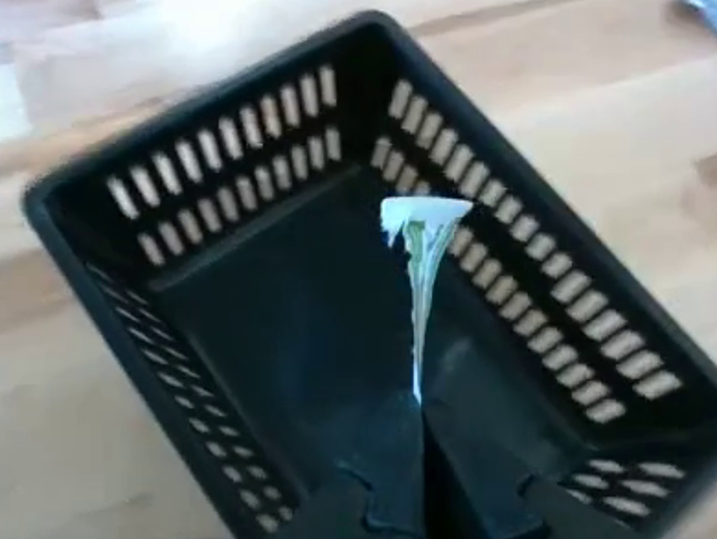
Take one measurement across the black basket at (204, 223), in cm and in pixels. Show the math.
Real size ≈ 11.3 cm
Opposite edges: (206, 488), (541, 179)
Size in pixels = √((541 − 206)² + (488 − 179)²) = 456 px
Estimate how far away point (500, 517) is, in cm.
6.4
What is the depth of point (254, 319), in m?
0.19
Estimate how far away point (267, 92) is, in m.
0.17
